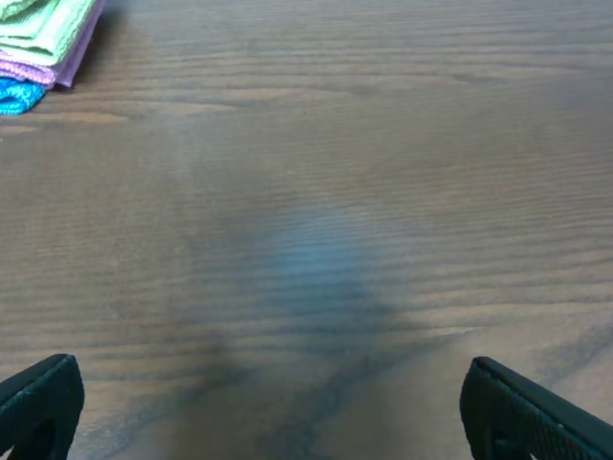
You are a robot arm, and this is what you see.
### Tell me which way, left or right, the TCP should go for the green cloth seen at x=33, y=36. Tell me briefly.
To grasp the green cloth seen at x=33, y=36, the jaws have to slide left.

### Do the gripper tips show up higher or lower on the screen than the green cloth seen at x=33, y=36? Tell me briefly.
In the picture, the gripper tips appear lower than the green cloth seen at x=33, y=36.

